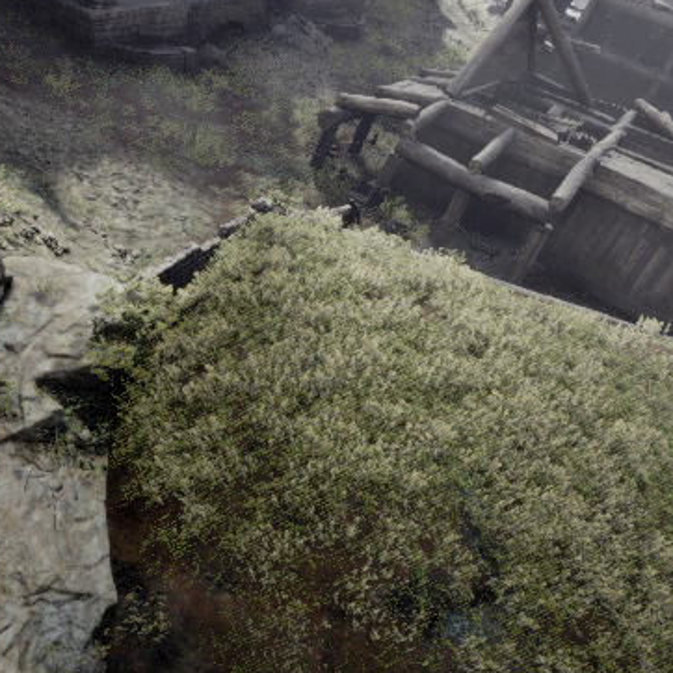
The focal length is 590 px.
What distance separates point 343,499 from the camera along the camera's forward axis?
20.8 feet

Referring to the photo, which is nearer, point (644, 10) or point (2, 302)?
point (2, 302)

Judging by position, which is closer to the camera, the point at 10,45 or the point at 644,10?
the point at 10,45

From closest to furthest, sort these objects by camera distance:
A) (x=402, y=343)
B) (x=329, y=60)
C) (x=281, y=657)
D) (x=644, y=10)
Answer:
(x=281, y=657)
(x=402, y=343)
(x=329, y=60)
(x=644, y=10)

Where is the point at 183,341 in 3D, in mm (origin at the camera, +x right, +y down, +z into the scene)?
(-1998, 47, 7729)

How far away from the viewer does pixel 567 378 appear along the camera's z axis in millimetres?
8431

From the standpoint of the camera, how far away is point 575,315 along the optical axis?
33.7 ft

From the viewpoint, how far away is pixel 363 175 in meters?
18.8

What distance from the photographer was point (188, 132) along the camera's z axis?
654 inches

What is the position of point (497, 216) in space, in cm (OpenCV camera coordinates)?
(481, -362, 1777)

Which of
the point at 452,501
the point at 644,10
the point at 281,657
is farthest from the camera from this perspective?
the point at 644,10

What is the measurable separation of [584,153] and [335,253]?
416 inches

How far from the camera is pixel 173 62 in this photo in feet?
61.4

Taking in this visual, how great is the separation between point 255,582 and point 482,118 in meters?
14.9

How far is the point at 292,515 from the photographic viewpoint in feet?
20.4

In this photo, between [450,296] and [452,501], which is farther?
[450,296]

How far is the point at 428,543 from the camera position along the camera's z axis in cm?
627

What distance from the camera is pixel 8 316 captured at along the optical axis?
7.73 m

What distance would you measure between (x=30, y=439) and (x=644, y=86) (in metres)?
33.5

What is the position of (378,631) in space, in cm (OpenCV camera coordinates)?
(39, 279, 573)

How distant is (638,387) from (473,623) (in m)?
4.40

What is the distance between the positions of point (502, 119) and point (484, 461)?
12.8 m

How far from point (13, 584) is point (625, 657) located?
19.6ft
